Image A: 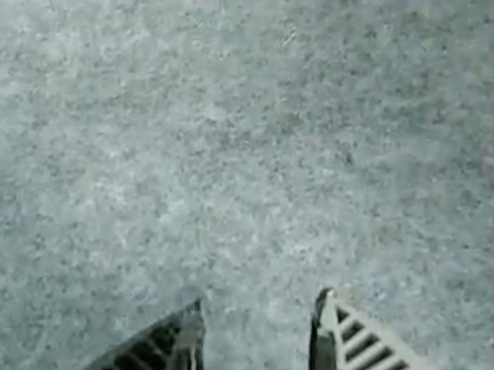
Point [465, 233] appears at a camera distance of 7.2 inches.
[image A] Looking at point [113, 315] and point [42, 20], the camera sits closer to point [113, 315].
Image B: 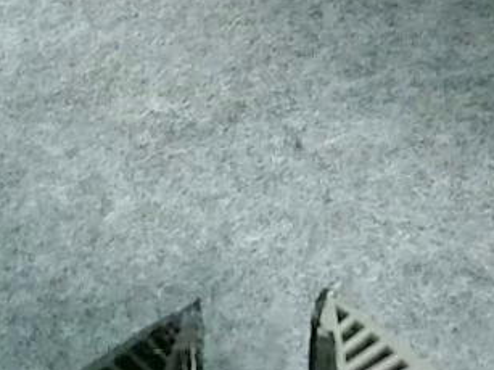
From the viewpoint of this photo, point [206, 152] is 7.7 inches away.
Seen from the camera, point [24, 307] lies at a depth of 7.3 inches.
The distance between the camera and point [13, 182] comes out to 8.1 inches.
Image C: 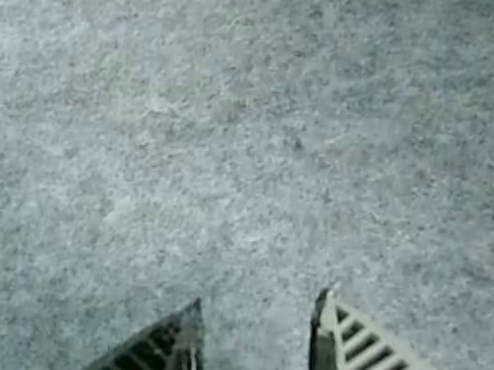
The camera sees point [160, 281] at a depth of 7.1 inches.
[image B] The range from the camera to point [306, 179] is 7.4 inches.
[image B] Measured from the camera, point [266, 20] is 8.5 inches away.
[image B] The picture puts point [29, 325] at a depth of 7.2 inches.
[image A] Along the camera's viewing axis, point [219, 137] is 8.3 inches out.
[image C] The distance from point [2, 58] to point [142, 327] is 4.1 inches.
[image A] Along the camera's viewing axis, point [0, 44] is 9.8 inches out.
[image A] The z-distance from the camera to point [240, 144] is 8.2 inches.
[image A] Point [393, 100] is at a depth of 8.1 inches.
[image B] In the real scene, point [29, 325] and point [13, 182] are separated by 1.7 inches, point to point.
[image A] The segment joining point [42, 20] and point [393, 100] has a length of 4.9 inches.
